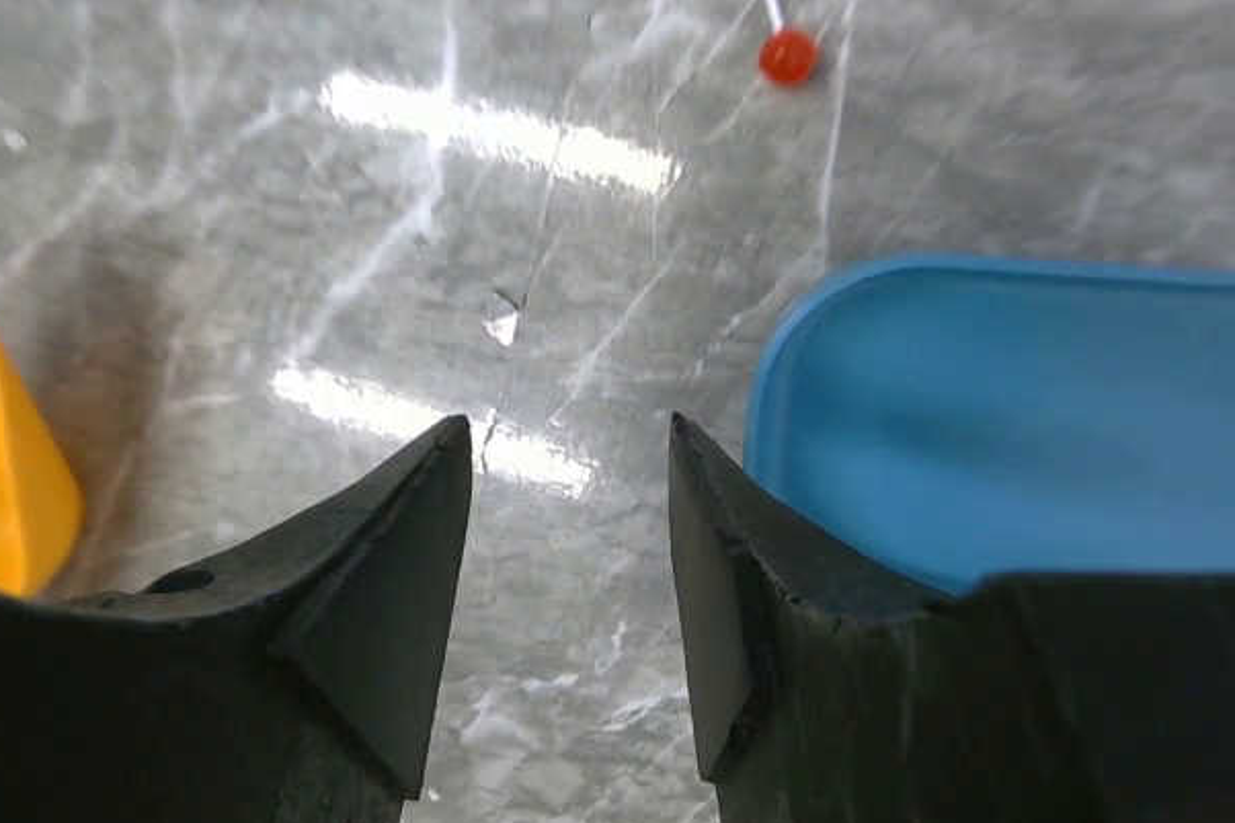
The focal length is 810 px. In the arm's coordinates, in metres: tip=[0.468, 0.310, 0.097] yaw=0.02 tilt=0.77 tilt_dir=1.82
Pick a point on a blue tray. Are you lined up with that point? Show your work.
Blue tray: pixel (973, 415)
Where the gripper would land if lowered vertically: (641, 366)
Offset right in the image ≈ 0.089 m
Offset up in the image ≈ -0.010 m
Image right, in the arm's axes = (cos(yaw), sin(yaw)) = (cos(0.02), sin(0.02)) = (1.000, 0.020)
Image up, in the arm's axes = (-sin(yaw), cos(yaw)) = (-0.020, 1.000)
Move = offset right × image right + offset up × image up = 0.089 × (1.000, 0.020) + (-0.010) × (-0.020, 1.000) = (0.089, -0.008) m
New position = tip + move = (0.468, 0.310) + (0.089, -0.008) = (0.557, 0.302) m
Length of the move = √(0.089² + (-0.008)²) = 0.089 m
Lined up (within 0.02 m)? 0.089 ≥ 0.02, so no
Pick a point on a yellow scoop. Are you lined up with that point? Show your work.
Yellow scoop: pixel (1, 501)
Where the gripper would land if lowered vertically: (641, 366)
Offset right in the image ≈ -0.183 m
Offset up in the image ≈ -0.041 m
Image right, in the arm's axes = (cos(yaw), sin(yaw)) = (cos(0.02), sin(0.02)) = (1.000, 0.020)
Image up, in the arm's axes = (-sin(yaw), cos(yaw)) = (-0.020, 1.000)
Move = offset right × image right + offset up × image up = -0.183 × (1.000, 0.020) + (-0.041) × (-0.020, 1.000) = (-0.182, -0.045) m
New position = tip + move = (0.468, 0.310) + (-0.182, -0.045) = (0.286, 0.265) m
Length of the move = √((-0.182)² + (-0.045)²) = 0.187 m
Lined up (within 0.02 m)? 0.187 ≥ 0.02, so no
